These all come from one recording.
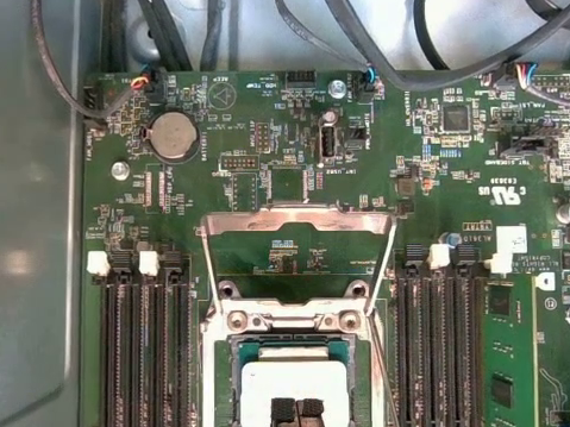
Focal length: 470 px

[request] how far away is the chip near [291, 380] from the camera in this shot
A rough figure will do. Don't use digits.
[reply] Nineteen centimetres
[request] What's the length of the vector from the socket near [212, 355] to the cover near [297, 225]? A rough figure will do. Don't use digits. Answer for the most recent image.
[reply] Seven centimetres
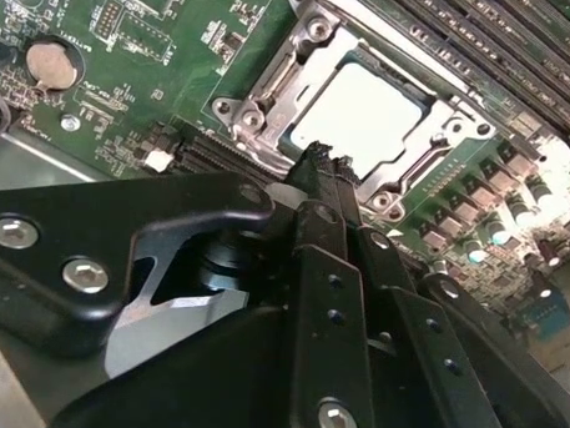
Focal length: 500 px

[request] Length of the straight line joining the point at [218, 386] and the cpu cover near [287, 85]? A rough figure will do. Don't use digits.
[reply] Fifteen centimetres
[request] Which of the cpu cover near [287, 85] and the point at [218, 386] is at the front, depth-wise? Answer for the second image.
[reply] The point at [218, 386]
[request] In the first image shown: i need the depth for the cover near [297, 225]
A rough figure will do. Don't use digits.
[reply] Twenty centimetres
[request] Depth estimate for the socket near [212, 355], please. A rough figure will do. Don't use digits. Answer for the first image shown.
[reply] Nineteen centimetres
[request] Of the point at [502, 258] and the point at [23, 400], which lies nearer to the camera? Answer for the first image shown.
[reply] The point at [23, 400]
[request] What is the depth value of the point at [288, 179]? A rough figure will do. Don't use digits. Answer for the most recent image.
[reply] Sixteen centimetres
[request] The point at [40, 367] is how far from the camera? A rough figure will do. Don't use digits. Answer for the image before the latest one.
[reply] Seventeen centimetres
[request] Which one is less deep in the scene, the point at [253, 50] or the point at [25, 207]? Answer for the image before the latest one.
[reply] The point at [25, 207]
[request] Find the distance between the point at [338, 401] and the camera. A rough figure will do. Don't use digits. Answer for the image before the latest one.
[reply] Nineteen centimetres
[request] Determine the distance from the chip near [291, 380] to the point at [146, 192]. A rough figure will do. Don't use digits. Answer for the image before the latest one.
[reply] Ten centimetres
